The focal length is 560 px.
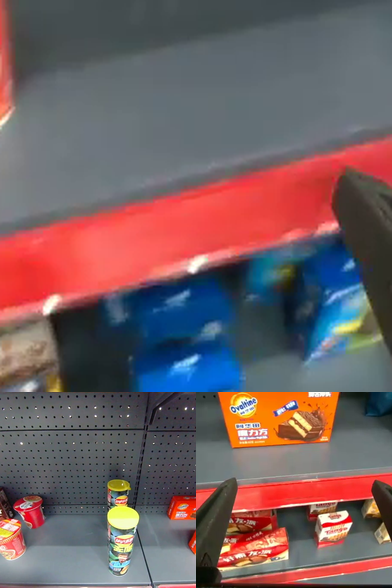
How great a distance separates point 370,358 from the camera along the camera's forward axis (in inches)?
26.14

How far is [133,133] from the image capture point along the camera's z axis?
312mm

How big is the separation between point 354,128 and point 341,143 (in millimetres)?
12

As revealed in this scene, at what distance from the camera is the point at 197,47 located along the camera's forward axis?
38.3cm

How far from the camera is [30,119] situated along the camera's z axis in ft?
1.03

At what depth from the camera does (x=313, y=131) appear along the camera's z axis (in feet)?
1.07

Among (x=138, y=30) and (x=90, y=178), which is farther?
(x=138, y=30)

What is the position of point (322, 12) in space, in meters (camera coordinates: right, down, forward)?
(0.084, -0.125, 0.422)

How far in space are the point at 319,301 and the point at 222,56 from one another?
319mm

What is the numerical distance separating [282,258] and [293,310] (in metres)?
0.06

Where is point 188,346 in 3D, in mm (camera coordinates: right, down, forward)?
(-6, 130, 501)

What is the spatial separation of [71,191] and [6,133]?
2.47 inches

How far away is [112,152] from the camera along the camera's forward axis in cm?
29.8

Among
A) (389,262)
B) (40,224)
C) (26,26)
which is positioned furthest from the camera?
(26,26)

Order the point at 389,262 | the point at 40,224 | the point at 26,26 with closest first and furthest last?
1. the point at 389,262
2. the point at 40,224
3. the point at 26,26

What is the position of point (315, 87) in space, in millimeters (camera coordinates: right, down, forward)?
(67, -63, 356)

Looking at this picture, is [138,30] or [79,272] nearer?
[79,272]

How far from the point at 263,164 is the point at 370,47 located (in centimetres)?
13.4

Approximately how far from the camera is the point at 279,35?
15.66 inches

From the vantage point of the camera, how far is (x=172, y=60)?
1.209ft

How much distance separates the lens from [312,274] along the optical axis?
61.7 centimetres

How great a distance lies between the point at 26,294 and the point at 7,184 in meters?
0.06
